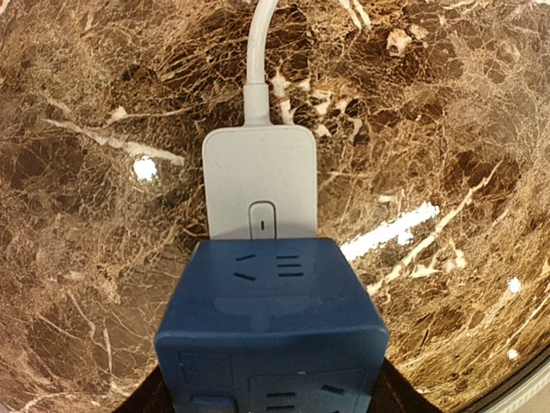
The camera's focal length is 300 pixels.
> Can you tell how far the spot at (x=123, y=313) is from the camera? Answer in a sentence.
The camera sees the spot at (x=123, y=313) at a depth of 6.2 in.
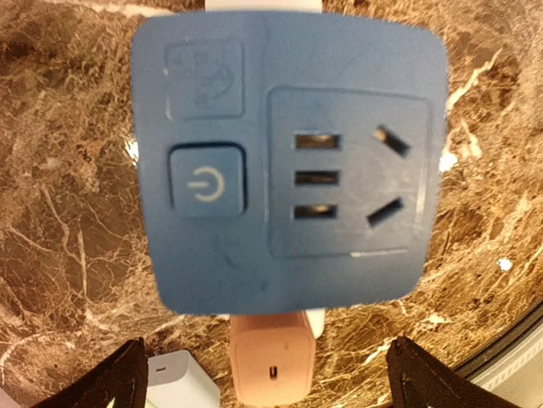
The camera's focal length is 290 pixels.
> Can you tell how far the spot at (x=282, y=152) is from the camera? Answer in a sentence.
The camera sees the spot at (x=282, y=152) at a depth of 1.9 in.
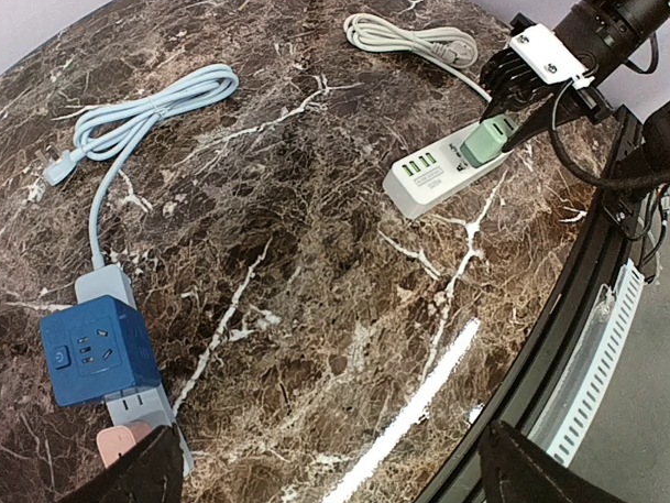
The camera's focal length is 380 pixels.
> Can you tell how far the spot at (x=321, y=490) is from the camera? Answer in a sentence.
The camera sees the spot at (x=321, y=490) at a depth of 10.1 in.
